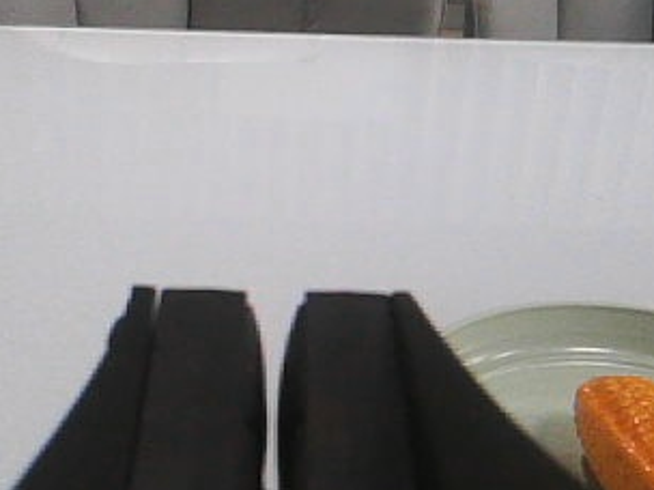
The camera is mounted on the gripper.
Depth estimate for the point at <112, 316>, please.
~48.2 centimetres.
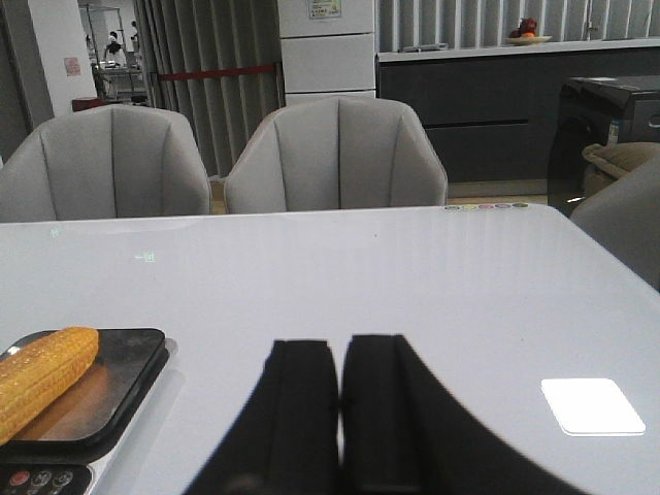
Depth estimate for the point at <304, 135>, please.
~119.8 centimetres.
